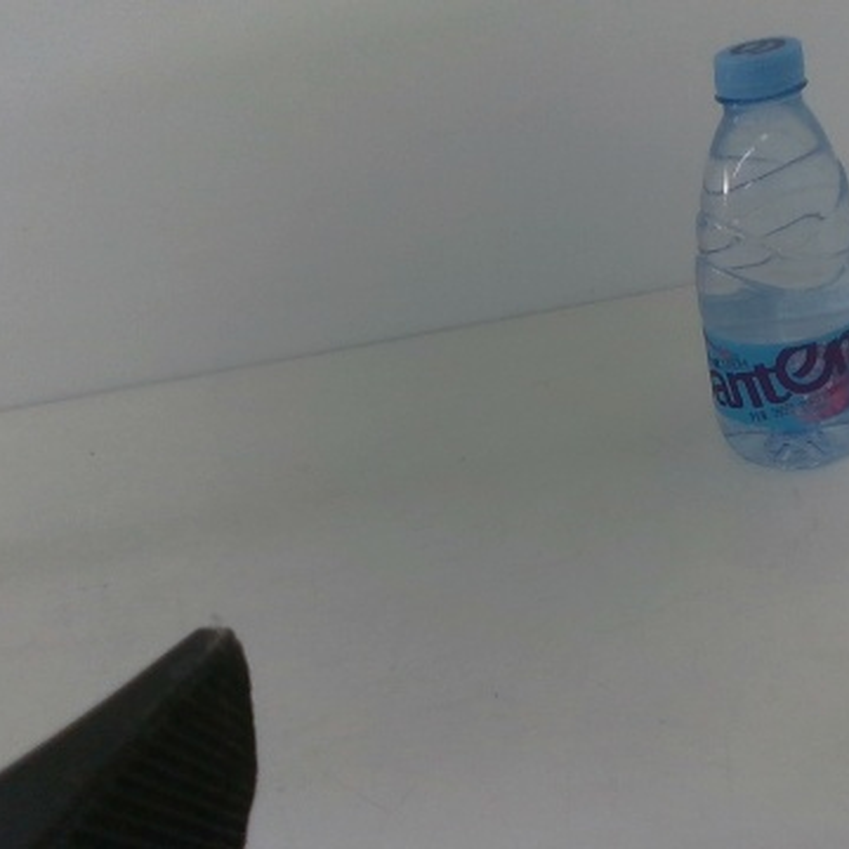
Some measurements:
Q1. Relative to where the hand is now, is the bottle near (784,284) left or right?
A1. right

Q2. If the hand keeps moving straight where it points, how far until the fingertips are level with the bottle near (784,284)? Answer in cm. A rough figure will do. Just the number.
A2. 29

